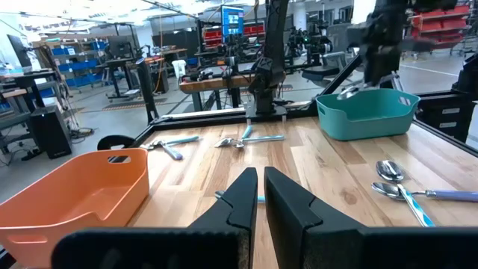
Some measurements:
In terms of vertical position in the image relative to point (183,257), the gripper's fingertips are further up.
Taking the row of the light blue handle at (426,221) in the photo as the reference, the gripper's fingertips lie above it.
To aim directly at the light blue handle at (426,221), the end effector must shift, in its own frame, down.
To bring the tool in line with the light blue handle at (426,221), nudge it right.
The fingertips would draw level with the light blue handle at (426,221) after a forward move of 5.8 inches.
